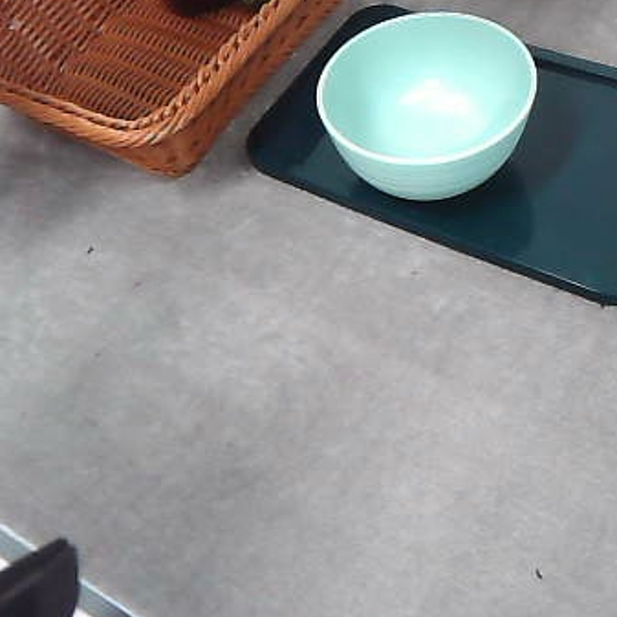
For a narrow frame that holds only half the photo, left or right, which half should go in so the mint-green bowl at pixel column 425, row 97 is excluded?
left
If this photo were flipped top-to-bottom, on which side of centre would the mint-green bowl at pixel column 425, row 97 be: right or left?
right
